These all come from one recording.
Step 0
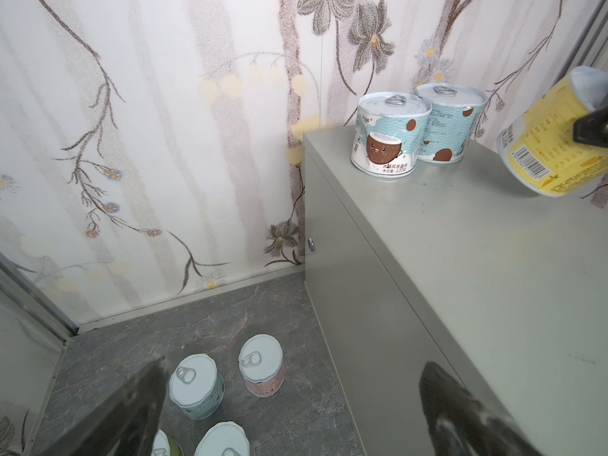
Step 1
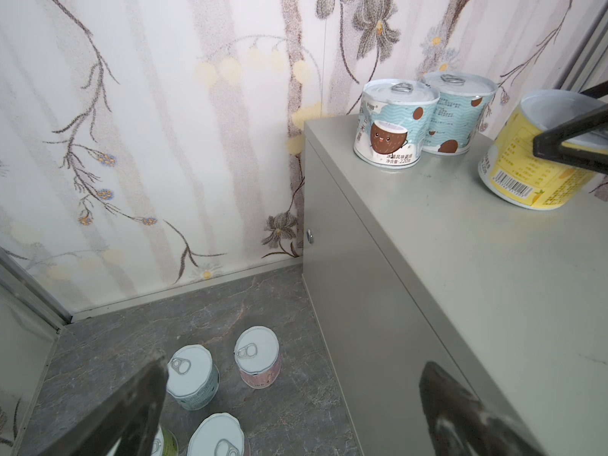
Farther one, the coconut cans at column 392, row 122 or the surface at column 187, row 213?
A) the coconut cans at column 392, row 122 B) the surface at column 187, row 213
B) the surface at column 187, row 213
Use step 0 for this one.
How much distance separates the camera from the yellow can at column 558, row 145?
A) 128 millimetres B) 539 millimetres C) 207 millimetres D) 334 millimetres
C) 207 millimetres
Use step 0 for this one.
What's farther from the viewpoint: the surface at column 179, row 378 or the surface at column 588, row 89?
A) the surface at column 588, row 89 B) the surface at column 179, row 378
B) the surface at column 179, row 378
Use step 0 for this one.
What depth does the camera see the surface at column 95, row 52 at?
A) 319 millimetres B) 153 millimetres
A) 319 millimetres
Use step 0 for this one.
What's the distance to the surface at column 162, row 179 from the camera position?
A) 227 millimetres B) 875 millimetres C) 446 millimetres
C) 446 millimetres
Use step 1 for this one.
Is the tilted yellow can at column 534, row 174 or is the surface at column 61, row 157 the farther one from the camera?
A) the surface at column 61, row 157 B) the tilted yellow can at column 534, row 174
A) the surface at column 61, row 157
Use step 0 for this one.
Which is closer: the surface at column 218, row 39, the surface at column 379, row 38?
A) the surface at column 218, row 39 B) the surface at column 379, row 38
A) the surface at column 218, row 39
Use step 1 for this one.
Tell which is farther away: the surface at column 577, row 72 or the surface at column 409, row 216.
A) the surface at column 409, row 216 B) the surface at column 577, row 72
B) the surface at column 577, row 72
